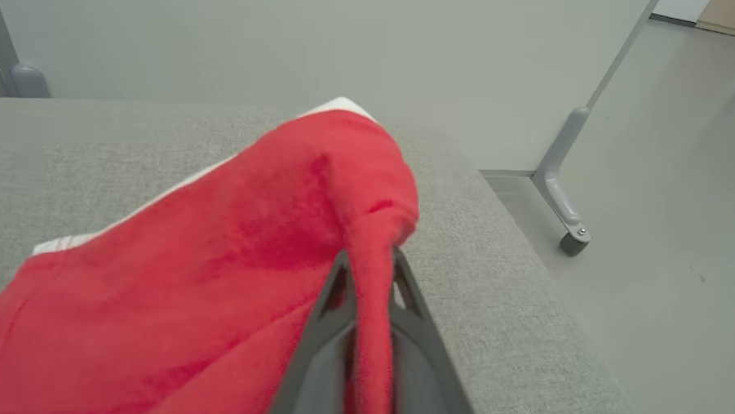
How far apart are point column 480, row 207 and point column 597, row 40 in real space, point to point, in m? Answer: ~0.607 m
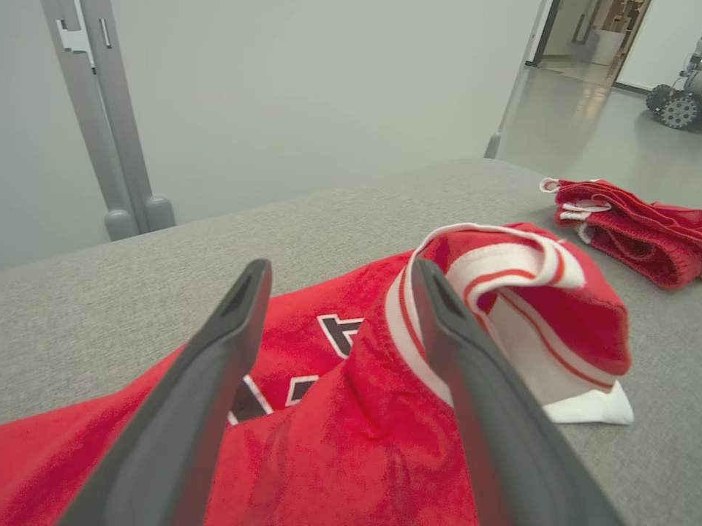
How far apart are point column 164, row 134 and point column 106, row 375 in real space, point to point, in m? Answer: ~0.473 m
